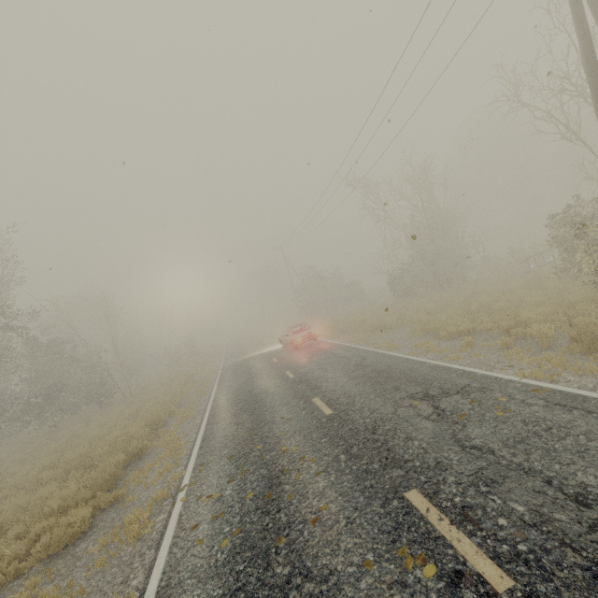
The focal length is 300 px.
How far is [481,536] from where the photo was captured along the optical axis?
3.08m

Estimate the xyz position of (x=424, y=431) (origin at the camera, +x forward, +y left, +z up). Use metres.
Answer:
(5.32, -2.24, -2.35)

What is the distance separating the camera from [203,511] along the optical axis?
5.34 m

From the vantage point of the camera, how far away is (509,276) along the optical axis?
20750 mm

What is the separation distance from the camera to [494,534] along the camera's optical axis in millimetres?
3059

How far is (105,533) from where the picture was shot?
6109 millimetres

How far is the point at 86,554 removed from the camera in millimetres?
5602

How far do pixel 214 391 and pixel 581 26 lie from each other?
18057 millimetres

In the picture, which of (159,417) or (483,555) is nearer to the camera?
(483,555)

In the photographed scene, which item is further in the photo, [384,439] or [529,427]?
[384,439]

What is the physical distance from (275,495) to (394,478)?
6.59 ft

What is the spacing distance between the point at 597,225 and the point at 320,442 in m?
10.8

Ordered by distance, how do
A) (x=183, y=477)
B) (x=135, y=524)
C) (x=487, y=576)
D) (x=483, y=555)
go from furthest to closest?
(x=183, y=477) > (x=135, y=524) > (x=483, y=555) > (x=487, y=576)

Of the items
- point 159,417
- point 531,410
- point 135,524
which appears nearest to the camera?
point 531,410

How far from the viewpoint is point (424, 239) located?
985 inches

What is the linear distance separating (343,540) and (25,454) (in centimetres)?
2017

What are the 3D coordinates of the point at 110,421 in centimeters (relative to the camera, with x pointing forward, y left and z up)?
(1559, 981, -640)

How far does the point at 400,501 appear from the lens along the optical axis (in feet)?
12.8

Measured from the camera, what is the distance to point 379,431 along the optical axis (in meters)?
5.82

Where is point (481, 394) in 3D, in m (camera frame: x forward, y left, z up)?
(6.01, -3.67, -1.92)

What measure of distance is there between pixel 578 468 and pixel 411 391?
12.1 feet

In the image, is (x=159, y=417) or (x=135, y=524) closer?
(x=135, y=524)

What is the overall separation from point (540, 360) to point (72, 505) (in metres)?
12.0
